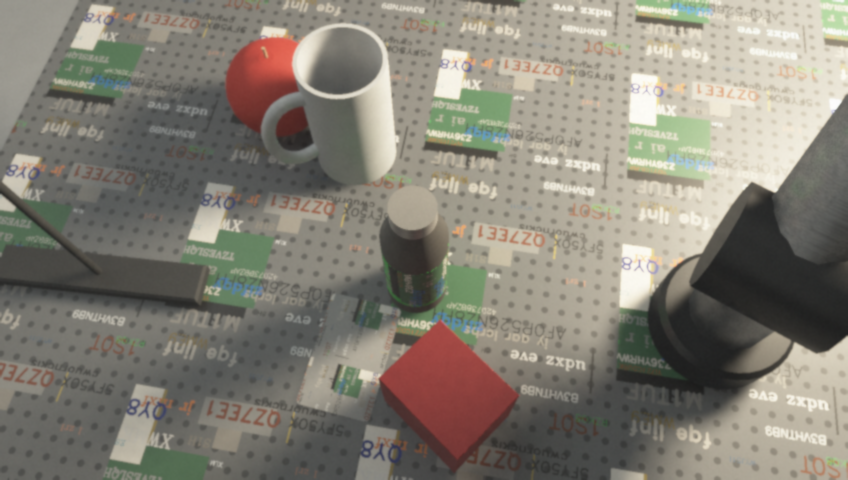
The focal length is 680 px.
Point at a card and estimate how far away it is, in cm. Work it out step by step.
Pixel: (349, 357)
Edge pixels: (332, 412), (364, 300)
Size in the image = √((364 - 332)² + (412 - 300)²) = 116 px
Actual size ≈ 8.5 cm
Distance = focal length · actual size / size in the image = 680 · 8.5 / 116 = 49.8 cm
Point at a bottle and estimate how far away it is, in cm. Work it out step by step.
Pixel: (414, 250)
Edge pixels: (381, 249), (448, 249)
Size in the image = 448 - 381 = 67 px
Actual size ≈ 4.2 cm
Distance = focal length · actual size / size in the image = 680 · 4.2 / 67 = 42.6 cm
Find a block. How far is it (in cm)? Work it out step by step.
Pixel: (447, 395)
Edge pixels: (405, 352), (488, 436)
Size in the image = √((488 - 405)² + (436 - 352)²) = 118 px
Actual size ≈ 7.2 cm
Distance = focal length · actual size / size in the image = 680 · 7.2 / 118 = 41.5 cm
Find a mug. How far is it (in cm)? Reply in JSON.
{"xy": [340, 120], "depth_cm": 47.2}
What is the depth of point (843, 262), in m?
0.357
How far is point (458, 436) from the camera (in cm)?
40.3
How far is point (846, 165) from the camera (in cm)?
33.4
